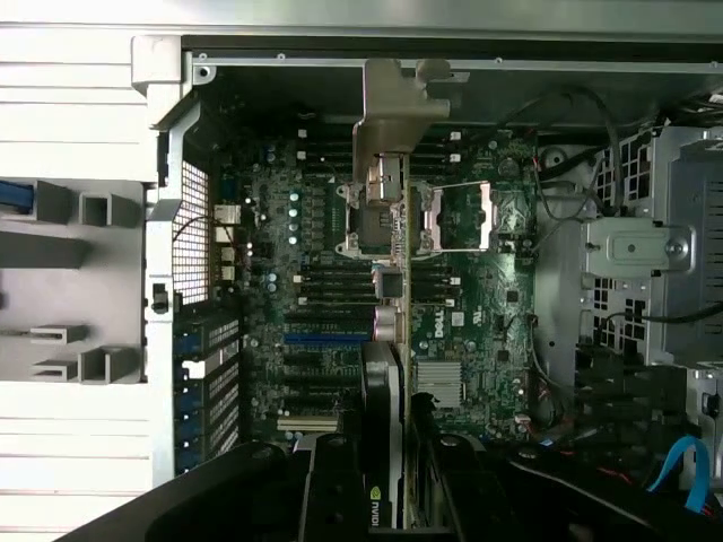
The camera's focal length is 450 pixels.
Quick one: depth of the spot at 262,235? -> 43.2 centimetres
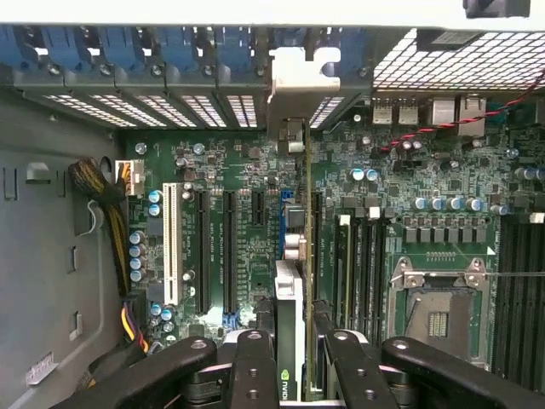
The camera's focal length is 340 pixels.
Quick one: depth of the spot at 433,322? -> 25.2 centimetres
